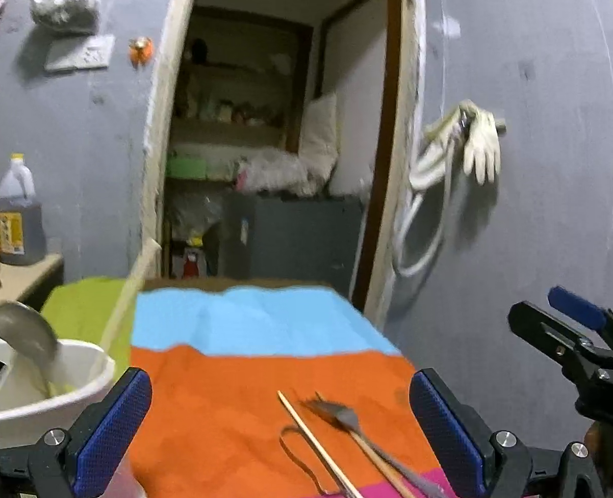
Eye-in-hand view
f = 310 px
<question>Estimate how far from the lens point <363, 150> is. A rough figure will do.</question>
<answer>1.4 meters</answer>
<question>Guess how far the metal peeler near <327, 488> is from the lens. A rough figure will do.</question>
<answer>0.2 meters</answer>
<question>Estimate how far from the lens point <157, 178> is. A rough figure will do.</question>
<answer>0.7 meters</answer>
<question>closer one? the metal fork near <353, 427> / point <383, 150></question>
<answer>The metal fork near <353, 427></answer>
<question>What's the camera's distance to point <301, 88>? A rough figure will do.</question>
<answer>1.9 meters</answer>
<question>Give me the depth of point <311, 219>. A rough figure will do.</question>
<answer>1.3 meters</answer>
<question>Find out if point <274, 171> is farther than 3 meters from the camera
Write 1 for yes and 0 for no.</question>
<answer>0</answer>
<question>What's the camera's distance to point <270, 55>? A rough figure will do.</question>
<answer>1.9 meters</answer>
